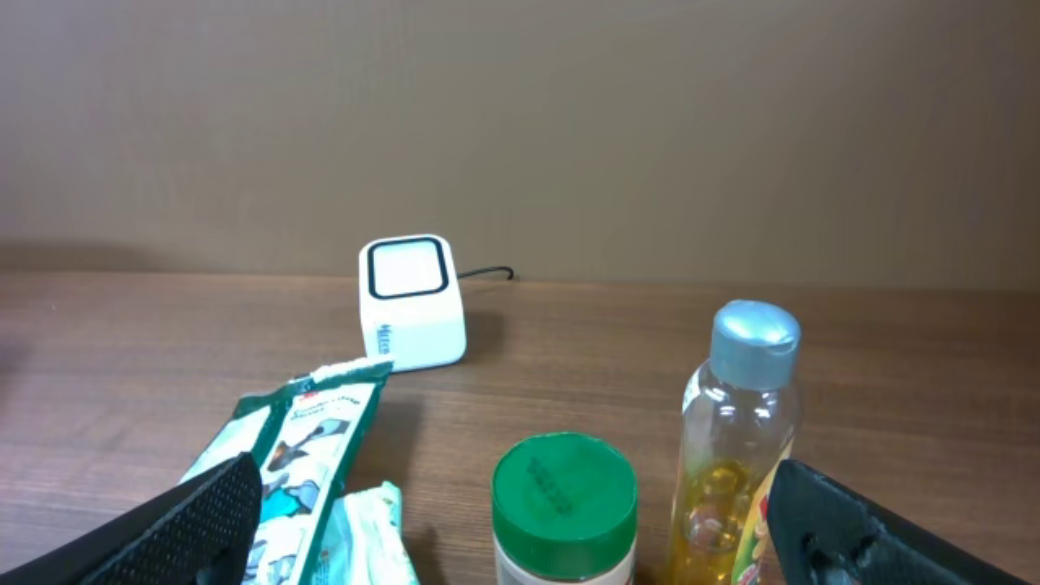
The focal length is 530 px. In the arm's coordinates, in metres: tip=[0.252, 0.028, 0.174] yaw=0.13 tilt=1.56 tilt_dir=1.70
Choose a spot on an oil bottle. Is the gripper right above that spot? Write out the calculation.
Oil bottle: at (741, 407)
Going straight down, the gripper lands: below the picture
Gap right in the picture ≈ 0.083 m
Gap up in the picture ≈ 0.091 m
Picture right, in the arm's axes = (cos(yaw), sin(yaw)) = (cos(0.13), sin(0.13)) = (0.992, 0.130)
Picture up, in the arm's axes = (-sin(yaw), cos(yaw)) = (-0.130, 0.992)
Move = gap right * picture right + gap up * picture up = 0.083 * (0.992, 0.130) + 0.091 * (-0.130, 0.992) = (0.071, 0.101) m
Goal = tip + move = (0.252, 0.028) + (0.071, 0.101) = (0.323, 0.129) m
Distance to move = sqrt(0.071^2 + 0.101^2) = 0.123 m
Lined up (within 0.02 m)? 0.123 >= 0.02, so no
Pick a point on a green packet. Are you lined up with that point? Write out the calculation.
Green packet: at (298, 424)
Going straight down, the gripper lands: below the picture
Gap right in the picture ≈ -0.151 m
Gap up in the picture ≈ 0.207 m
Picture right, in the arm's axes = (cos(yaw), sin(yaw)) = (cos(0.13), sin(0.13)) = (0.992, 0.130)
Picture up, in the arm's axes = (-sin(yaw), cos(yaw)) = (-0.130, 0.992)
Move = gap right * picture right + gap up * picture up = -0.151 * (0.992, 0.130) + 0.207 * (-0.130, 0.992) = (-0.177, 0.186) m
Goal = tip + move = (0.252, 0.028) + (-0.177, 0.186) = (0.075, 0.214) m
Distance to move = sqrt((-0.177)^2 + 0.186^2) = 0.257 m
Lined up (within 0.02 m)? 0.257 >= 0.02, so no
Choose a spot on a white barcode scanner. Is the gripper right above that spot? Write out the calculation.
White barcode scanner: at (413, 324)
Going straight down, the gripper lands: below the picture
Gap right in the picture ≈ -0.095 m
Gap up in the picture ≈ 0.330 m
Picture right, in the arm's axes = (cos(yaw), sin(yaw)) = (cos(0.13), sin(0.13)) = (0.992, 0.130)
Picture up, in the arm's axes = (-sin(yaw), cos(yaw)) = (-0.130, 0.992)
Move = gap right * picture right + gap up * picture up = -0.095 * (0.992, 0.130) + 0.330 * (-0.130, 0.992) = (-0.137, 0.315) m
Goal = tip + move = (0.252, 0.028) + (-0.137, 0.315) = (0.115, 0.343) m
Distance to move = sqrt((-0.137)^2 + 0.315^2) = 0.344 m
Lined up (within 0.02 m)? 0.344 >= 0.02, so no
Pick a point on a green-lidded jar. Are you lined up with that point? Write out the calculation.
Green-lidded jar: at (564, 494)
Going straight down, the gripper lands: below the picture
Gap right in the picture ≈ 0.018 m
Gap up in the picture ≈ 0.096 m
Picture right, in the arm's axes = (cos(yaw), sin(yaw)) = (cos(0.13), sin(0.13)) = (0.992, 0.130)
Picture up, in the arm's axes = (-sin(yaw), cos(yaw)) = (-0.130, 0.992)
Move = gap right * picture right + gap up * picture up = 0.018 * (0.992, 0.130) + 0.096 * (-0.130, 0.992) = (0.005, 0.098) m
Goal = tip + move = (0.252, 0.028) + (0.005, 0.098) = (0.257, 0.126) m
Distance to move = sqrt(0.005^2 + 0.098^2) = 0.098 m
Lined up (within 0.02 m)? 0.098 >= 0.02, so no
